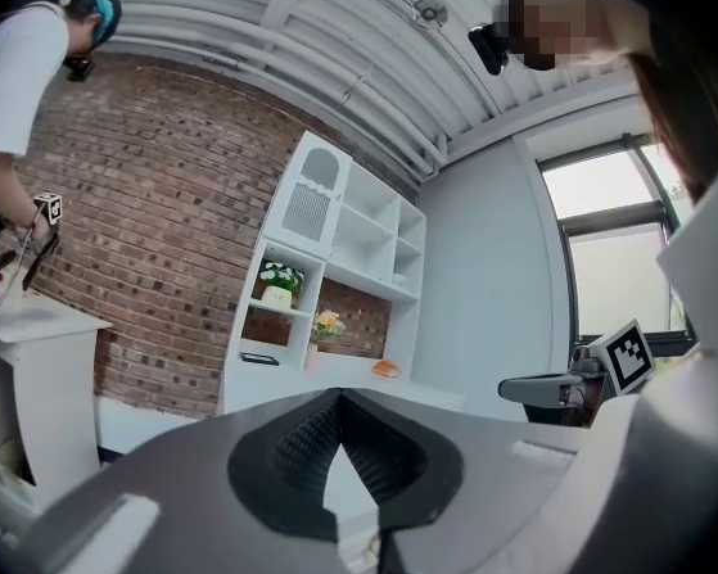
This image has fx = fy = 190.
**Question:** Which lies at the greater depth: the spot at x=211, y=222 or the shelves at x=341, y=247?
**Answer:** shelves at x=341, y=247

**Question:** I'm trying to figure out if the spot at x=481, y=303 or the spot at x=353, y=274 is closer to the camera. Which?
**Answer:** spot at x=353, y=274

**Question:** Relative to the camera, is the spot at x=509, y=200 nearer than the spot at x=218, y=131? Yes or no?
**Answer:** no

**Question:** Is it more than 20 in from the camera to the spot at x=202, y=387? Yes or no?
**Answer:** yes

**Question:** camera to the spot at x=397, y=365 distance pls
Measure in inches.
**Answer:** 47.4

**Question:** Q: distance between the shelves at x=341, y=247 and the spot at x=202, y=387? Measure in inches.
**Answer:** 43.5

